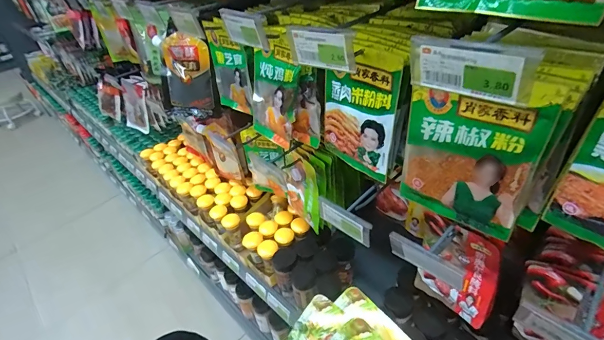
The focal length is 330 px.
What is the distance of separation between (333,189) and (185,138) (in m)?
0.68

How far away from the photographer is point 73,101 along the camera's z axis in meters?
1.60

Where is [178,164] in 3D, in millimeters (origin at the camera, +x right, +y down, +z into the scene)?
(-401, -19, 1076)

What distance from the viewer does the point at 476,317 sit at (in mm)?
516

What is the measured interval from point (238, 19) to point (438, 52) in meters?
0.29

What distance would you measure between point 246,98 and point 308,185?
210 millimetres

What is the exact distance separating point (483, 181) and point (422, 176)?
0.245 feet

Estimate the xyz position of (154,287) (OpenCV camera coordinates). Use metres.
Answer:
(-0.651, 0.517, 1.463)

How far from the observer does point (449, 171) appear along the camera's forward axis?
397mm

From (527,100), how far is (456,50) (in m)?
0.10

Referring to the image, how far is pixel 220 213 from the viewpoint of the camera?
879 millimetres

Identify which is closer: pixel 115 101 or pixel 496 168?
pixel 496 168

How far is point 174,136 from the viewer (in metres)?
1.18

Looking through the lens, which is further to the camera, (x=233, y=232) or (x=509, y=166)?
(x=233, y=232)

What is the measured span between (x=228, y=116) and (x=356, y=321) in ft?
2.30

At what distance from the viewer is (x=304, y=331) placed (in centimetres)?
23.7

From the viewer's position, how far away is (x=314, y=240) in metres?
0.79

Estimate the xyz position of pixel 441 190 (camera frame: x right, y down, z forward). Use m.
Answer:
(0.175, 0.025, 0.416)

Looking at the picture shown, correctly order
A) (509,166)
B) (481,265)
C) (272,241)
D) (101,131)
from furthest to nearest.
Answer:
1. (101,131)
2. (272,241)
3. (481,265)
4. (509,166)

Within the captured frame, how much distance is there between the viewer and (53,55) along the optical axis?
1.73 m

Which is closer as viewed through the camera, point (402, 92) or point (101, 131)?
point (402, 92)

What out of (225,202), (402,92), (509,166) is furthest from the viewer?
(225,202)

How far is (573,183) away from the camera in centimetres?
33.6
